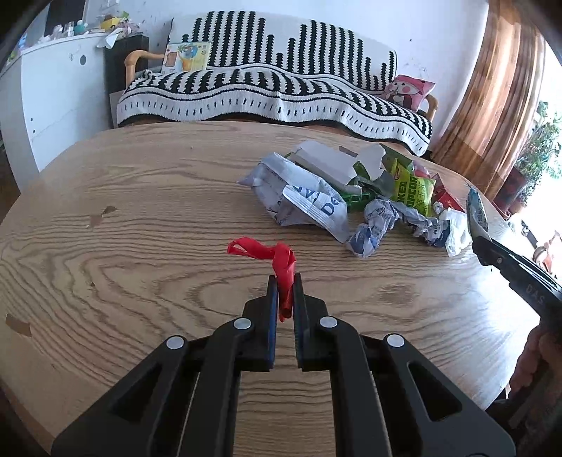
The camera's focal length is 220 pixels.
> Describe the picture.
A black gripper holds a twisted red strip over a table with a heap of crumpled packaging, with a sofa, a curtain and a plant in the background.
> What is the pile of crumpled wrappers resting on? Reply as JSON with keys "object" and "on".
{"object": "pile of crumpled wrappers", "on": "wooden table"}
> Which is at a greater distance from the camera, the thin red plastic strip seen at [281, 261] or the round wooden table seen at [141, 224]?
the round wooden table
> please estimate depth for pixel [279, 54]
No need to be exact. Spell it out.
forty inches
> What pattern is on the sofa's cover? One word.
Striped
> In three-dimensional space, how far apart are the round wooden table seen at [141, 224] and pixel [126, 341]? No need to be exact. Spell it out.
five inches
